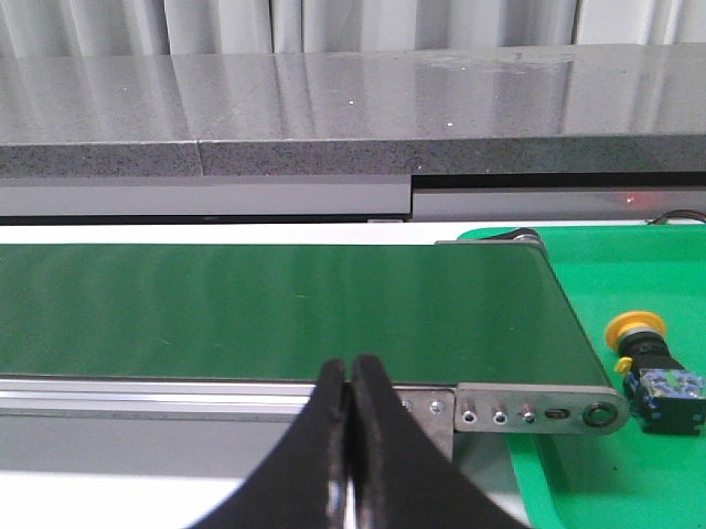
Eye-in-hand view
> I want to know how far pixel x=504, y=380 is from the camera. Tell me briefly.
26 cm or so.
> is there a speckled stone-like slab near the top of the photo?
yes, a grey speckled slab runs across the top.
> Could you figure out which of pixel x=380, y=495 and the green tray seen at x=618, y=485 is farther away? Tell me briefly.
The farther one is the green tray seen at x=618, y=485.
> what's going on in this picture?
a dark blurry gripper points at a flat green panel with a metal edge, with a bright green surface and a small black and yellow device on the right and a grey stone-like slab behind.
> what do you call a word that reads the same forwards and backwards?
a palindrome
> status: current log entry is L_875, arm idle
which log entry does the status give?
log entry L_875
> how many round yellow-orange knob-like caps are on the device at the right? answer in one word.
one
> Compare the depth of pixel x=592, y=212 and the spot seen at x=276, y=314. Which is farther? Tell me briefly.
That would be pixel x=592, y=212.
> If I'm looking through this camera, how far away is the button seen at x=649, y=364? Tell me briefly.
Looks like 33 cm.
